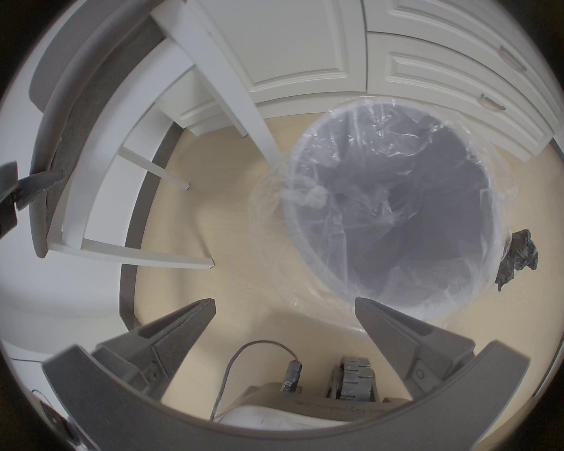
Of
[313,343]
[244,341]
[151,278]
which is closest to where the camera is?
[313,343]

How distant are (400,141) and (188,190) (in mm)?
706

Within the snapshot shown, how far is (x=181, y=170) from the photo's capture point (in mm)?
652

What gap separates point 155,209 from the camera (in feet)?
2.180

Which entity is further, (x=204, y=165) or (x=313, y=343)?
(x=204, y=165)

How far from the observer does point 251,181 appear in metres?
0.470

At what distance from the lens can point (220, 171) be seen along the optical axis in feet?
1.757

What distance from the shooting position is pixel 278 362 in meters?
0.314

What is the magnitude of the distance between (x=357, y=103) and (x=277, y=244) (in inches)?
13.18

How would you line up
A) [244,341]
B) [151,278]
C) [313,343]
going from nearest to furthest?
[313,343]
[244,341]
[151,278]

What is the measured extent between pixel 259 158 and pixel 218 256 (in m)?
0.345

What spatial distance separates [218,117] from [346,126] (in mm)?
631

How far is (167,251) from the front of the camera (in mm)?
550

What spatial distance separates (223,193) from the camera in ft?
1.641

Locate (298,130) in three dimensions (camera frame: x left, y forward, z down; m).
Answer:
(-0.054, 0.460, -0.322)

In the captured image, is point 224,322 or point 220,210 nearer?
point 224,322

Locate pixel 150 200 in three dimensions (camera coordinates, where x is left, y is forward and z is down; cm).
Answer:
(73.1, 67.9, -14.3)

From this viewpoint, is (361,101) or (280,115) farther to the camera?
(280,115)

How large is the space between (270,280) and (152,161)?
0.892 metres

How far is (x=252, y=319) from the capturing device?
369 mm

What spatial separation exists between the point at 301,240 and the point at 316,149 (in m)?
0.102

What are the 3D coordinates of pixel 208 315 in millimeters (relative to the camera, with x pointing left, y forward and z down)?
(45, 80, 55)
